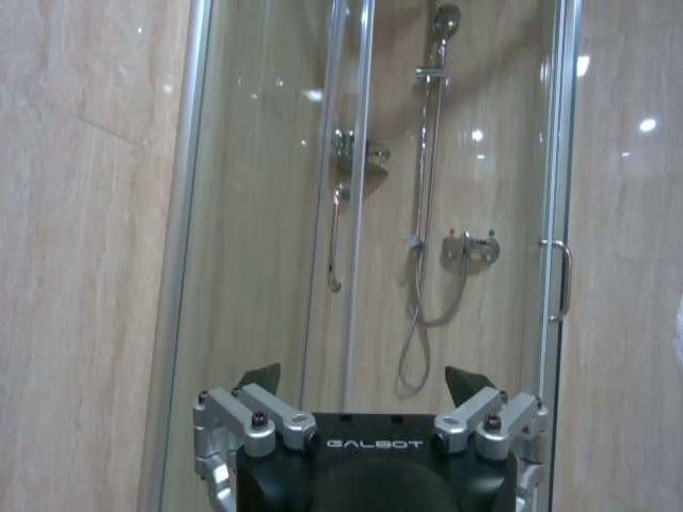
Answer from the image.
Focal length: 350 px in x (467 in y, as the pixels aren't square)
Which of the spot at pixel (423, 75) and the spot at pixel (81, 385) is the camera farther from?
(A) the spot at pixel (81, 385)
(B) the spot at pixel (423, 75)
B
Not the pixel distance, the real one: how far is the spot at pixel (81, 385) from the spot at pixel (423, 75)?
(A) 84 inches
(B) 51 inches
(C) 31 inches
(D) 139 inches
B
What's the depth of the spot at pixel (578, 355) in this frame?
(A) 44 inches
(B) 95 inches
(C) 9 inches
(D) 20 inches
A
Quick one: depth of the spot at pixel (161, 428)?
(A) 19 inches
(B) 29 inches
B
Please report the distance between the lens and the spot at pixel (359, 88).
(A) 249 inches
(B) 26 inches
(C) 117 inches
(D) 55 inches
B
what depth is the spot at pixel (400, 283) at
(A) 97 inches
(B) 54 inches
B
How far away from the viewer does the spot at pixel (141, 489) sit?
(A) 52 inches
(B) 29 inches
B
